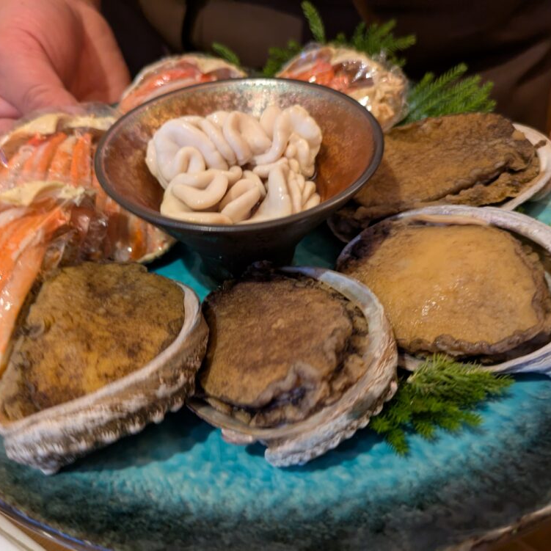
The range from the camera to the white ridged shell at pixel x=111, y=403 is 0.309 m.
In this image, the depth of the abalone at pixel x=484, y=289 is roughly 0.346 m.
